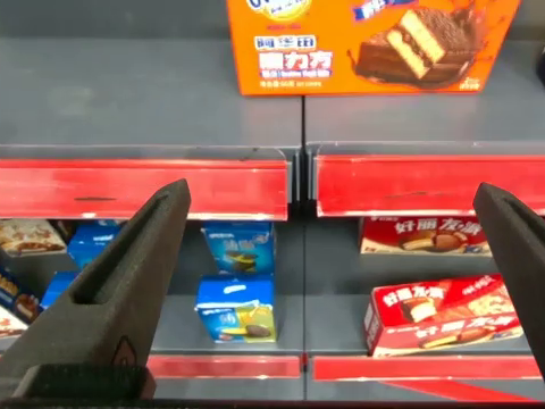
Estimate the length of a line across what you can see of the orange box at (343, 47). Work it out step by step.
Actual size ≈ 17.7 cm
Opposite edges: (234, 47), (499, 47)
Apparent size = 499 − 234 = 265 px
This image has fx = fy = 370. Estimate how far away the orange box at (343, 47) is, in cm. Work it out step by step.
Depth = focal length × actual size / apparent size = 370 × 17.7 / 265 = 24.7 cm
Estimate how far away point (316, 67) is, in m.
0.26
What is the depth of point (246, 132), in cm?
25.1
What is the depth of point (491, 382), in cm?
58.4
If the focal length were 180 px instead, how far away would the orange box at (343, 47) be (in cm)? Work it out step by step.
Depth = focal length × actual size / apparent size = 180 × 17.7 / 265 = 12.0 cm
